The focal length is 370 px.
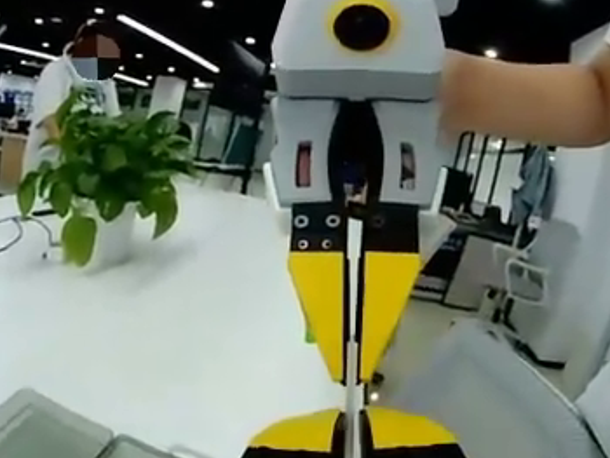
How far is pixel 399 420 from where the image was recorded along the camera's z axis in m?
0.091

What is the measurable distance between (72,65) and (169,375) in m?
1.534

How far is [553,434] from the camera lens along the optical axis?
0.554 feet

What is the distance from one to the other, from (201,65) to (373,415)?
5597 mm

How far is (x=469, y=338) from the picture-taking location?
29.7 cm

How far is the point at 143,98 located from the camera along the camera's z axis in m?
4.993

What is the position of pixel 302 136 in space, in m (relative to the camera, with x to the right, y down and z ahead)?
(-0.002, -0.041, 0.160)

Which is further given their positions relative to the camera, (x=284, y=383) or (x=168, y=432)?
(x=284, y=383)

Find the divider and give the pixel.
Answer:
(352, 401)

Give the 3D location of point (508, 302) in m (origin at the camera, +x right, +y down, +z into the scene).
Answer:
(1.566, 0.563, 2.495)

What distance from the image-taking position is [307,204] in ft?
0.471

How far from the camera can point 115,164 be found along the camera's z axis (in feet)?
1.790

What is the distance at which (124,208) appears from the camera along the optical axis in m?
0.625

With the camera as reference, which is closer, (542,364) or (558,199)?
(542,364)

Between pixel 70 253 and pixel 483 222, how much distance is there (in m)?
3.224

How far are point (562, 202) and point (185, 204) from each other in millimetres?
2463

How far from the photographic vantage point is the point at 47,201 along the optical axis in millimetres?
532

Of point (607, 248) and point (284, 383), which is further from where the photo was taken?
point (607, 248)
